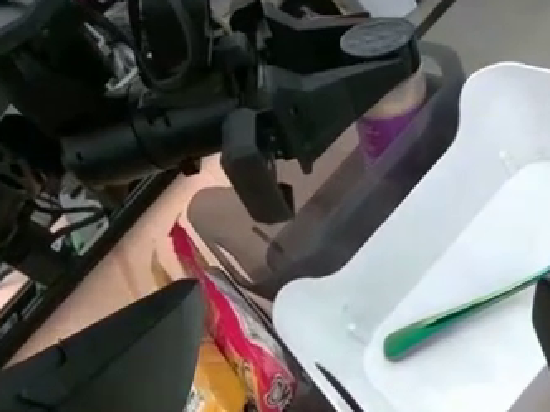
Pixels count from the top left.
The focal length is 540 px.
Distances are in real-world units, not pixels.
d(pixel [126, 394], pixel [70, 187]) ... 31.8cm
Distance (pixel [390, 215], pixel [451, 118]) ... 6.8cm
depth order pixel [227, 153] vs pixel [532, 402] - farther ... pixel [227, 153]
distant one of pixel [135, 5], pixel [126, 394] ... pixel [135, 5]
